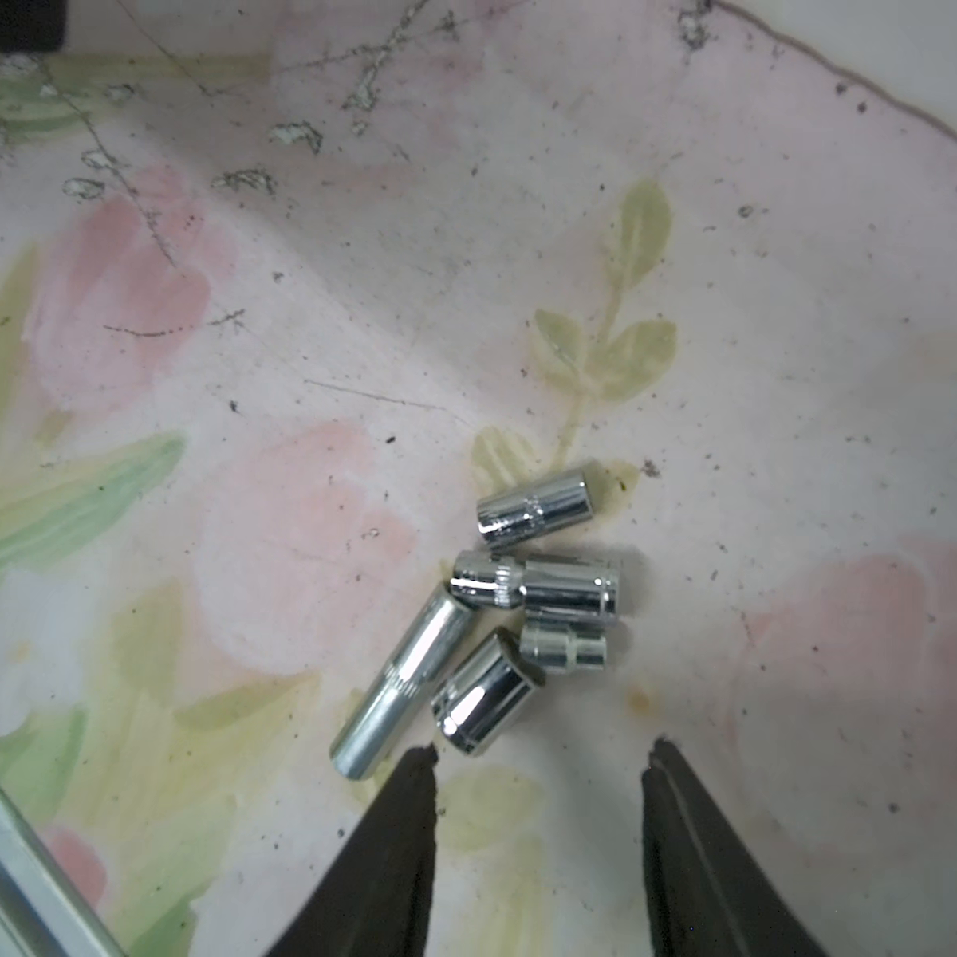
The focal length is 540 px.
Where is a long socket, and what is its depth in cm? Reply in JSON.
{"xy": [399, 687], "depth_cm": 12.2}
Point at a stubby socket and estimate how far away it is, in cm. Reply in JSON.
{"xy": [486, 703], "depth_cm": 11.5}
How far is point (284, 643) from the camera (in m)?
0.140
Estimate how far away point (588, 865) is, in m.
0.121
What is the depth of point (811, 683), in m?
0.117
